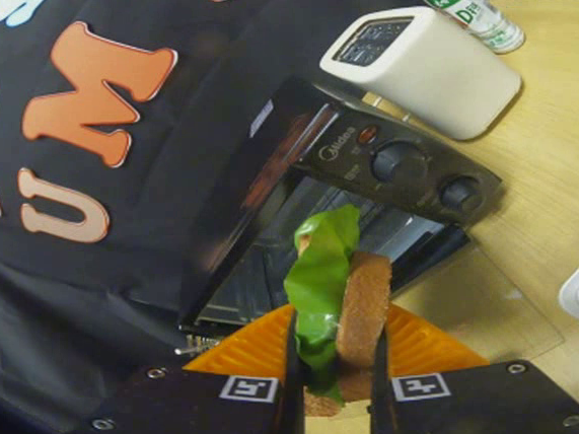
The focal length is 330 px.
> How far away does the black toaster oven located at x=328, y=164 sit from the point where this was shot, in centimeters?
21.4
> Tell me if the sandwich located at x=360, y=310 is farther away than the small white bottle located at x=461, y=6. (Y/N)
N
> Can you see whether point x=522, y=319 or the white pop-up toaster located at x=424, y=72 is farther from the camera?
white pop-up toaster located at x=424, y=72
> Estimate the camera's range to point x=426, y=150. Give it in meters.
0.215
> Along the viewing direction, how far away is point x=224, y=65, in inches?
22.0
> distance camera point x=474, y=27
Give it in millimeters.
289
